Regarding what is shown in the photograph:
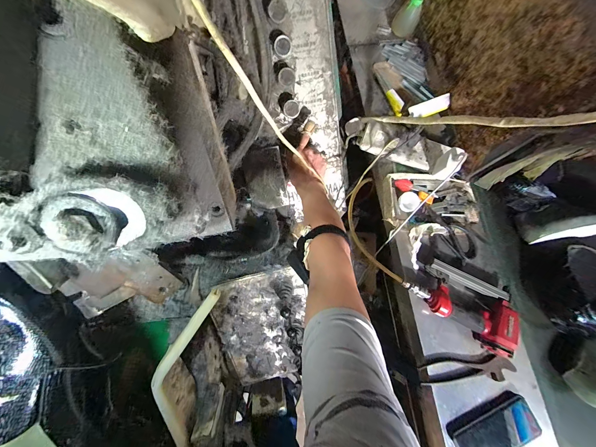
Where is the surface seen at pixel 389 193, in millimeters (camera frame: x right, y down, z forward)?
(222, -73, 623)

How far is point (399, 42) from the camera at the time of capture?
72.9 cm

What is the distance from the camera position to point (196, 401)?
1.598 feet

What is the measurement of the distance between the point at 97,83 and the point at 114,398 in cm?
54.3

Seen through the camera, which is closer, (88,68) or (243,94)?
(88,68)

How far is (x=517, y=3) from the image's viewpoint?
17.88 inches

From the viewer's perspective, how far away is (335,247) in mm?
421

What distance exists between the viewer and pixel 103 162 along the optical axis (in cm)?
16.3

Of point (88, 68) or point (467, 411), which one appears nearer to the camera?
point (88, 68)

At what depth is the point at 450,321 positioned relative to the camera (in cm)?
57.1

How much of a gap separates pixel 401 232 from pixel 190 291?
49.1cm

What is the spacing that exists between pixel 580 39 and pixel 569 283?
506mm

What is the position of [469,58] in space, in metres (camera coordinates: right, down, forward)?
(0.384, -0.371, 0.576)

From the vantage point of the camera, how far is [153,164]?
0.171 m

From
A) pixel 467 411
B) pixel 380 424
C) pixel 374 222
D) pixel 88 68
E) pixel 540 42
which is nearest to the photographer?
pixel 88 68

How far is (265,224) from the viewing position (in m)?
0.698

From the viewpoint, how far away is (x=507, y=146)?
53.1 cm

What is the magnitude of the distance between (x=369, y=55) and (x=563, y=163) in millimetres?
597

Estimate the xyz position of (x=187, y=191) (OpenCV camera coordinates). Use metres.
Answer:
(-0.078, -0.023, 0.181)

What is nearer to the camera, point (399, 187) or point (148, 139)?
point (148, 139)

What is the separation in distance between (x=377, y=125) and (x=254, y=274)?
47.1 centimetres

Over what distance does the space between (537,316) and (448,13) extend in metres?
0.762

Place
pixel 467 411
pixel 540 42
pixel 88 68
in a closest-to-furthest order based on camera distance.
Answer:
pixel 88 68
pixel 540 42
pixel 467 411
